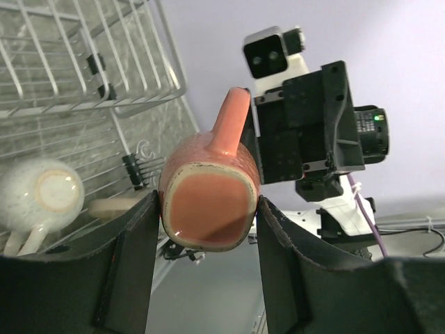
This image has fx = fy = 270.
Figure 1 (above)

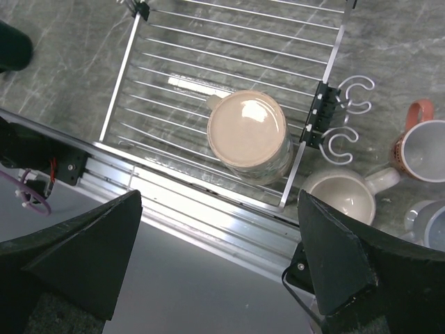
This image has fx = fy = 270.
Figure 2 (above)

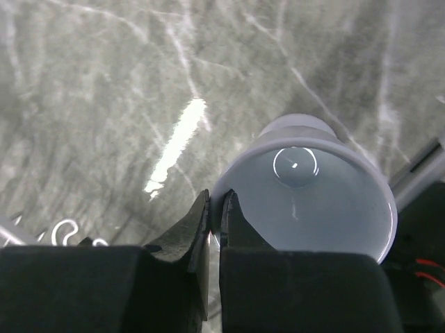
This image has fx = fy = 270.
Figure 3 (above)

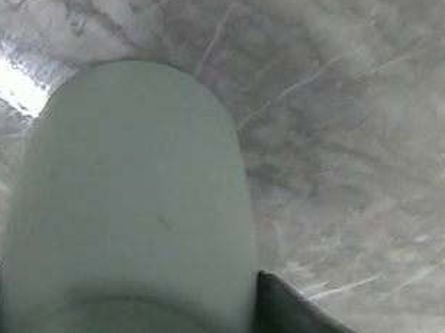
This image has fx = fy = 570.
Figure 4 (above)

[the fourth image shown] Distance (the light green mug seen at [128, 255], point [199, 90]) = 3 inches
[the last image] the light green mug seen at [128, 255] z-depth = 4 inches
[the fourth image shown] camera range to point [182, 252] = 5 inches
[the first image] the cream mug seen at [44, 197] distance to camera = 13 inches
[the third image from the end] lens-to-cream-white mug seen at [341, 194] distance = 14 inches
